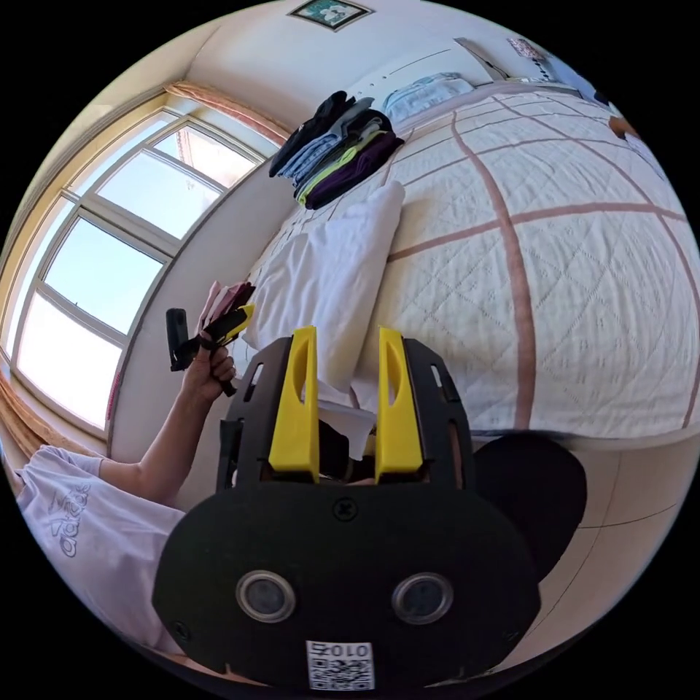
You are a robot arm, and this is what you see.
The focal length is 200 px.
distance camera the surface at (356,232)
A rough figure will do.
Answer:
0.21 metres
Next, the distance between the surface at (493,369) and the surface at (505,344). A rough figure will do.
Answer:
0.02 metres
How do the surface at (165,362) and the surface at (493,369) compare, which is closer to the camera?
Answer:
the surface at (493,369)
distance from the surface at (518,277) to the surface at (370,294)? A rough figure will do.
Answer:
0.13 metres
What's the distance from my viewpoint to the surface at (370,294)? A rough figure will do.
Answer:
0.19 metres
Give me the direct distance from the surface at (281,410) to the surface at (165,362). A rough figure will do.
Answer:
1.27 metres
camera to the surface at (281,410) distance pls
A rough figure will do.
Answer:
0.07 metres
